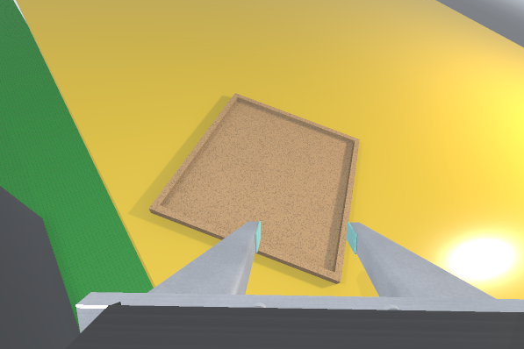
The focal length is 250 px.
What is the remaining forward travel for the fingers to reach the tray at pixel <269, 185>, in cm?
17.6 centimeters.
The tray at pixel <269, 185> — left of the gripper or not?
Yes
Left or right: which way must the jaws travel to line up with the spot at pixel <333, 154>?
Right, no doubt.
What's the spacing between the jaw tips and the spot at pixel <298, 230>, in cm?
The spot at pixel <298, 230> is 15.4 centimeters away.
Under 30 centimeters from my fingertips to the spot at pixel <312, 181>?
Yes
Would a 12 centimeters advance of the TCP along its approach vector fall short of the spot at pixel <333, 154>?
Yes
